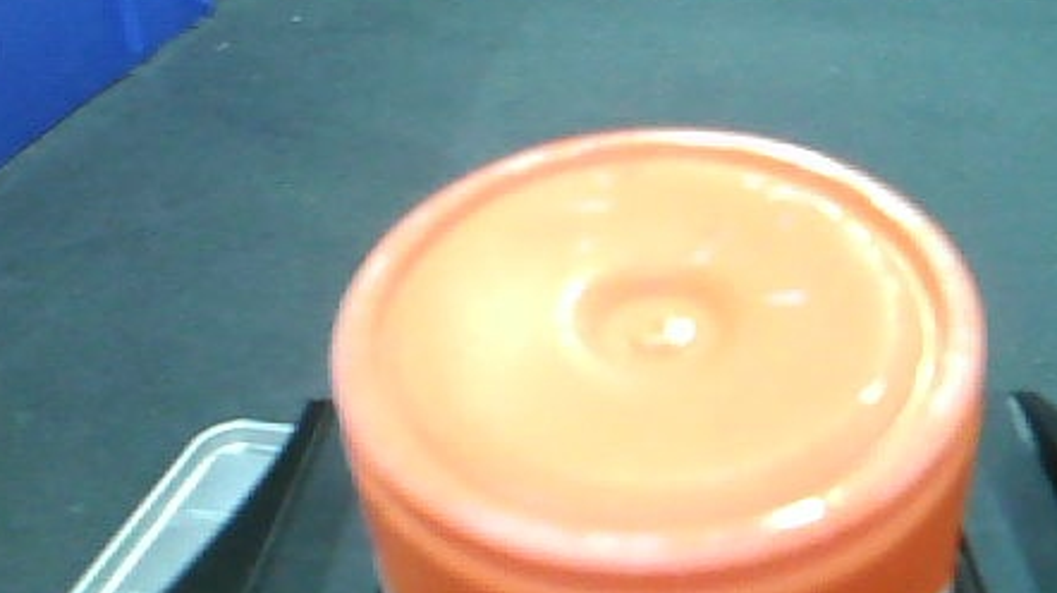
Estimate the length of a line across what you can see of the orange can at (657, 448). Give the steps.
Physical size: about 4.4 cm
Edge pixels: (345, 448), (976, 448)
Apparent size = 976 - 345 = 631 px
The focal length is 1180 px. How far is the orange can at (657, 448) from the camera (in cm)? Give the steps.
Distance = focal length * physical size / apparent size = 1180 * 4.4 / 631 = 8.2 cm
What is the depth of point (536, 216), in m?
0.096
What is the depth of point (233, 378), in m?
0.557
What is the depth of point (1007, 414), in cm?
10.6
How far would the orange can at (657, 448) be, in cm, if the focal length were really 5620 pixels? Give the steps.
Distance = focal length * physical size / apparent size = 5620 * 4.4 / 631 = 39.2 cm
